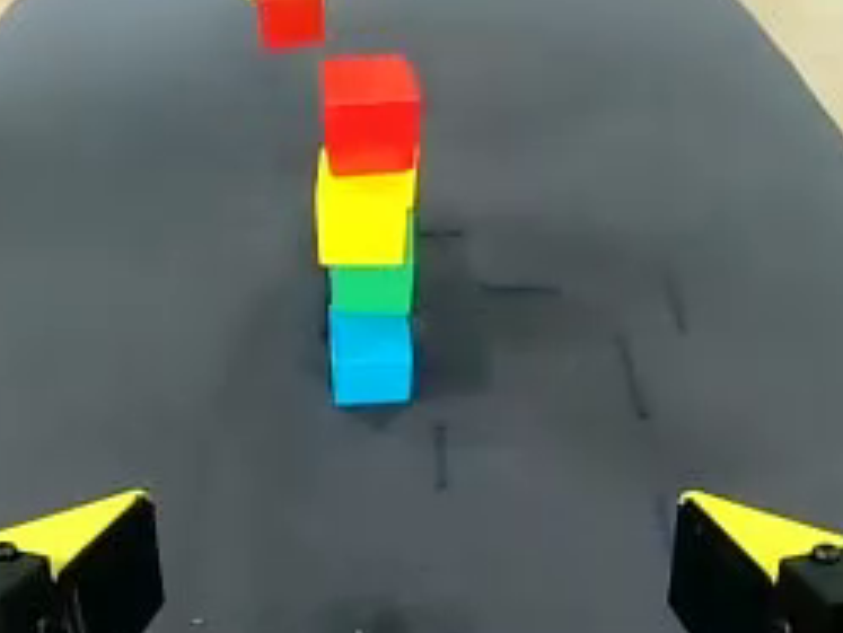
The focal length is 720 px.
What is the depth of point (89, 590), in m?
0.076
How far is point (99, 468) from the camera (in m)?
0.247
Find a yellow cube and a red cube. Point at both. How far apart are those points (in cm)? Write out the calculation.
Yellow cube: pixel (363, 211), depth ≈ 24.0 cm
Red cube: pixel (370, 93), depth ≈ 22.7 cm
Offset across the image ≈ 3.8 cm
Depth offset = 24.0 - 22.7 = 1.3 cm
Distance = sqrt(offset across the image^2 + depth offset^2) = sqrt(3.8^2 + 1.3^2) = 4.0 cm
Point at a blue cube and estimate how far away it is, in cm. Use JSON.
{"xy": [370, 346], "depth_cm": 26.5}
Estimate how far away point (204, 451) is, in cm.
25.8
